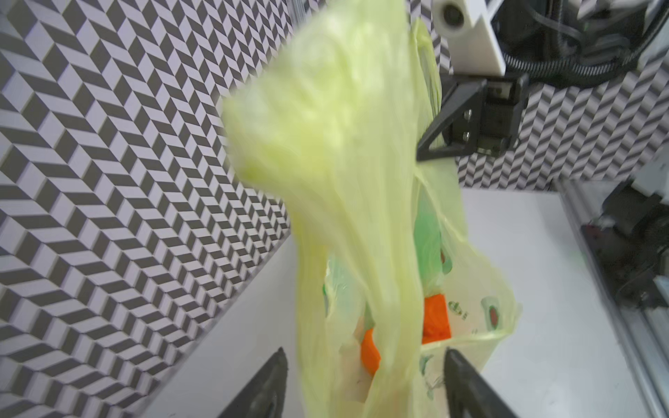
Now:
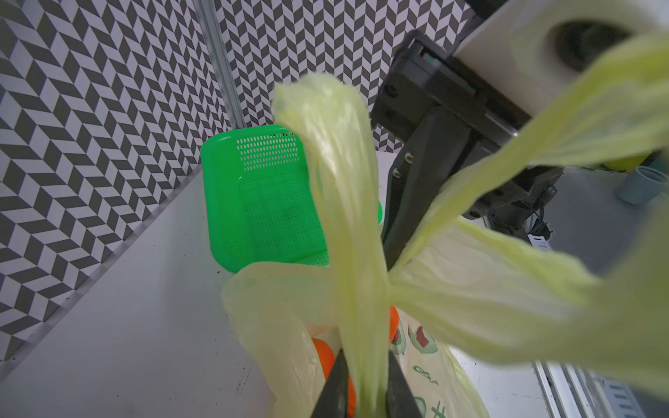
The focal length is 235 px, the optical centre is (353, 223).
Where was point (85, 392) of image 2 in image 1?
[226, 374]
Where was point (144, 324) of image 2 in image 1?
[261, 331]
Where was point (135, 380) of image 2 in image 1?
[254, 373]
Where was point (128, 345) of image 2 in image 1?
[251, 345]
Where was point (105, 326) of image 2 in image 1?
[239, 329]
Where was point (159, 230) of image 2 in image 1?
[274, 261]
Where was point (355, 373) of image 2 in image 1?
moved
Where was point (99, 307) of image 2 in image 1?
[236, 314]
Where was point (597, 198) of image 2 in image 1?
out of view
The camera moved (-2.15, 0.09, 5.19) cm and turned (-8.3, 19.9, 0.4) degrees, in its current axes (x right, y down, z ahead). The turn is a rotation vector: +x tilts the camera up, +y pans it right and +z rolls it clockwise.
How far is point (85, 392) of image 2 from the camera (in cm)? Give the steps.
Match in image 1: (226, 374)
Lens distortion: small, but non-square pixels can throw off triangulation
Depth ≈ 29.2 cm
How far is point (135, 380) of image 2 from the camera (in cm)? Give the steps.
Match in image 1: (254, 373)
Lens distortion: small, but non-square pixels can throw off triangulation
Depth ≈ 30.2 cm
